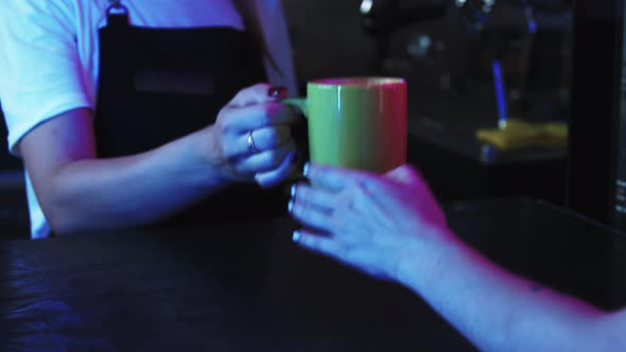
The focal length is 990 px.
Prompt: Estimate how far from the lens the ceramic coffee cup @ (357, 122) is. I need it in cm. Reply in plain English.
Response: The range from the camera to the ceramic coffee cup @ (357, 122) is 82.5 cm.

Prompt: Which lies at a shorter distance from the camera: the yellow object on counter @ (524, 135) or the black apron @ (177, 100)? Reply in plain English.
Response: Between the yellow object on counter @ (524, 135) and the black apron @ (177, 100), the lens is nearest to the black apron.

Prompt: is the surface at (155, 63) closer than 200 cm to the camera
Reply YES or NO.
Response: YES

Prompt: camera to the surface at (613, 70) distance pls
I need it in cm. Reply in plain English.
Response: From the viewpoint of this photo, the surface at (613, 70) is 104.9 cm away.

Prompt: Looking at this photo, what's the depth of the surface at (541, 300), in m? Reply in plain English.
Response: The z-distance from the camera to the surface at (541, 300) is 0.719 m.

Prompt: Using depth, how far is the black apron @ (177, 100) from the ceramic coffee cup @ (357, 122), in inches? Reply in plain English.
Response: Taking depth into account, the black apron @ (177, 100) and the ceramic coffee cup @ (357, 122) are 17.8 in apart.

